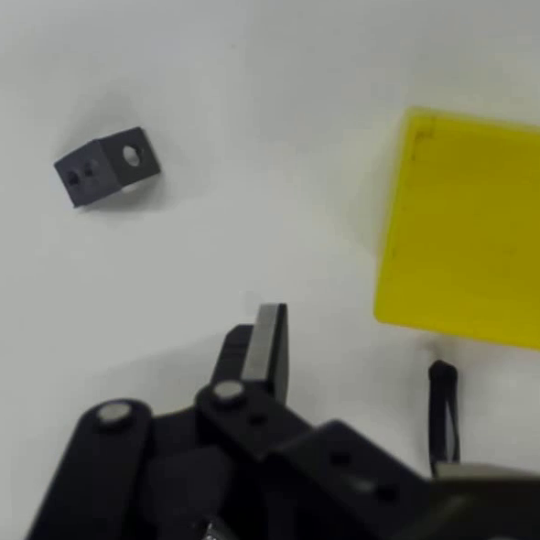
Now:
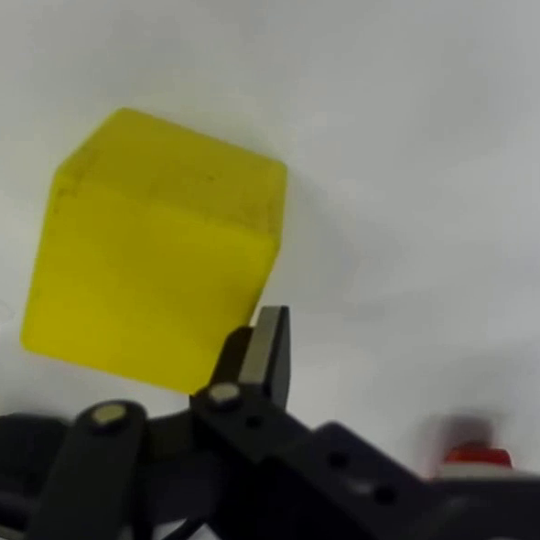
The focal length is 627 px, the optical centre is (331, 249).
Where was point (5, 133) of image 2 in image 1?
[291, 117]
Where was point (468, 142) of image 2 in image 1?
out of view
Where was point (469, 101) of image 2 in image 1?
out of view
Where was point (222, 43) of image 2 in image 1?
[509, 29]
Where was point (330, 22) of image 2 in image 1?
out of view
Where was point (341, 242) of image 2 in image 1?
out of view
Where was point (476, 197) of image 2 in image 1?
out of view
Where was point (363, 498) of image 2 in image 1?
on the gripper
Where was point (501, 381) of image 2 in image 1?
out of view
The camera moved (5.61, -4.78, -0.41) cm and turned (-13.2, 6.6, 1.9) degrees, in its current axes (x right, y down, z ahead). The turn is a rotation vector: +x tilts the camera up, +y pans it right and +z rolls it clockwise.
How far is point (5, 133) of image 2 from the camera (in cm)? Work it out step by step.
Same point in image 1: (291, 117)
Lens distortion: small
Corrected for the turn = (291, 117) rotated by (13.2, -6.6, -1.9) degrees = (204, -45)
Parallax in x = 204 - 5 = 199 px
Pixels from centre = 204 - 331 = -127 px
Depth = (focal length * move right - pixels from centre * move ahead) / parallax = (627 * 5.61 - (-127) * (-0.41)) / 199 = (3517.47 - 52.07) / 199 = 3465.4 / 199 = 17.4 cm
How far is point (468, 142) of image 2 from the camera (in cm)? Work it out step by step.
Same point in image 1: out of view, so can't triangulate
Depth by eye ~ 18.0 cm
